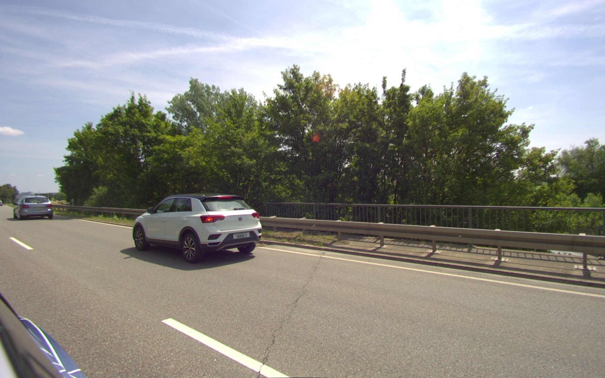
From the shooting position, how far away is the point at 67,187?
36.9 meters

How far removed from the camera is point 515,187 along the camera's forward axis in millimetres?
9656

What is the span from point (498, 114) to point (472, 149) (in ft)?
4.45

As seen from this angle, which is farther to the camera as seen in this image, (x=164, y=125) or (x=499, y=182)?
(x=164, y=125)

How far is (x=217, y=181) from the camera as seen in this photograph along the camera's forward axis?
19.1 m

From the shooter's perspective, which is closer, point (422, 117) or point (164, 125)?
point (422, 117)

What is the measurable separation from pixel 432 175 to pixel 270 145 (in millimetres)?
7038

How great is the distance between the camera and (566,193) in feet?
35.2

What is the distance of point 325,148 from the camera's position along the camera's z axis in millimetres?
13210

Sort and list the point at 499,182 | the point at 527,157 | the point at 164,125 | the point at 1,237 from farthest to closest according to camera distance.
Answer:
the point at 164,125
the point at 1,237
the point at 499,182
the point at 527,157

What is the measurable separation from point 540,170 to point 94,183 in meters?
39.1

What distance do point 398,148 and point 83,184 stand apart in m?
34.5

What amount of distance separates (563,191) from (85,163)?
130ft

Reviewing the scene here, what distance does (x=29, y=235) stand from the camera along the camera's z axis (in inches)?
514

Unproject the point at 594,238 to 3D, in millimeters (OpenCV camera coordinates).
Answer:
(4978, 820, 5283)

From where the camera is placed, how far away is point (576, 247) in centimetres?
551

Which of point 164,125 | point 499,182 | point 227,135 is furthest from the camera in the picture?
point 164,125

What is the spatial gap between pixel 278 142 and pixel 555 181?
408 inches

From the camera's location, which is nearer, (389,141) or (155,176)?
(389,141)

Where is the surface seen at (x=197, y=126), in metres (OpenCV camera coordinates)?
(-7.75, -4.65, 24.26)

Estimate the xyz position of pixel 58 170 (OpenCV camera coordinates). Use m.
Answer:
(-26.62, -1.91, 34.95)

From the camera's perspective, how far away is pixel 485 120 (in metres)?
10.4

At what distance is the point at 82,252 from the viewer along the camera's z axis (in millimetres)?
8855
